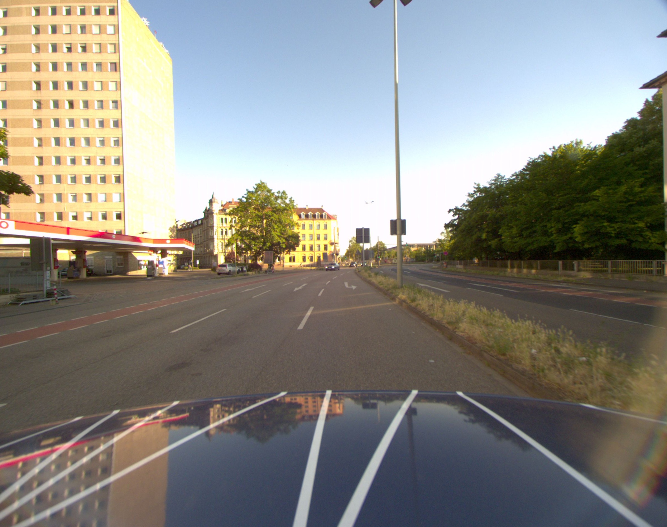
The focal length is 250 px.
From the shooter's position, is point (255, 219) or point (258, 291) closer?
point (258, 291)

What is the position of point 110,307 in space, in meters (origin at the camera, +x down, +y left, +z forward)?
(1.98, 10.10, 11.30)

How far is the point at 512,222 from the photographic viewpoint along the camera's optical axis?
24066 millimetres

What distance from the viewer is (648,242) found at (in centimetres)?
1688

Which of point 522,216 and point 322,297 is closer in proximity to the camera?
point 322,297

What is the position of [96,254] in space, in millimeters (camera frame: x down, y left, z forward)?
(-1252, 35637, 37423)

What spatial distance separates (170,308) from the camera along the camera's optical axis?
10219mm

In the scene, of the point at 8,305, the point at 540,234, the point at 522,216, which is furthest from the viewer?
the point at 522,216

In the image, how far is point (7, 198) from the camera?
32.0ft

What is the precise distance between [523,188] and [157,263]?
40.1m

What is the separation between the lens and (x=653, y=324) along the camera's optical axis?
6.31 meters

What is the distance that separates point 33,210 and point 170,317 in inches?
1938

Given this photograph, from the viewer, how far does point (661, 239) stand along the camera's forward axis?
16.6 m

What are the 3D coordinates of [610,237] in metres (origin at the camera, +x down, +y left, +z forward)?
(-1.84, -19.78, 18.54)

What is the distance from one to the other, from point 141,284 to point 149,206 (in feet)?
90.2

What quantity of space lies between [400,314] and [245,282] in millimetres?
19443

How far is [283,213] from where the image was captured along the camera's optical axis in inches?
1935

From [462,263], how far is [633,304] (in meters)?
36.0

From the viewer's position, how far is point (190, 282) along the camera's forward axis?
2341 centimetres

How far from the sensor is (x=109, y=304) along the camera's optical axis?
12192 millimetres

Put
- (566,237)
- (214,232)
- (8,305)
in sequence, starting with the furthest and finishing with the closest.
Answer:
(214,232) → (566,237) → (8,305)

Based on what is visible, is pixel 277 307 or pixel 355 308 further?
pixel 277 307

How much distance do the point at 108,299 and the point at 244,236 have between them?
39144 mm
